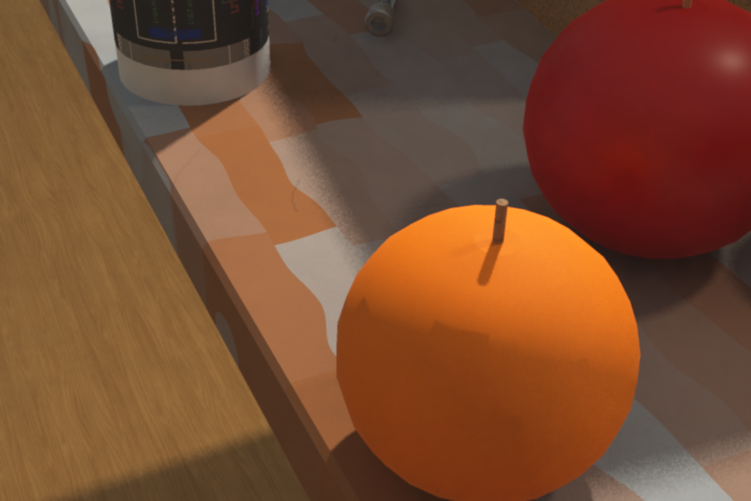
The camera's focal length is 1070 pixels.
distance camera the point at 375,445
Use millimetres.
It's about 238 millimetres away.
Can you tell if the point at 402,436 is closer to the camera than the point at 239,138? Return a boolean.
True
What's the distance from my viewpoint to the point at 519,257 (millimetres)?
Somewhere near 228 millimetres.
From where the camera sits, does the point at 634,42 lie nearer than the point at 447,409? Return a boolean.
False
Give me the depth of the point at 587,6. Use millimetres.
It's 429 millimetres away.
How far is it from the point at 447,409 over to the point at 587,6 (millimetres)?
It's about 257 millimetres.
Could you tell me how far apart the point at 375,445 and the point at 519,257 really are (millimetres)?
Approximately 53 millimetres.
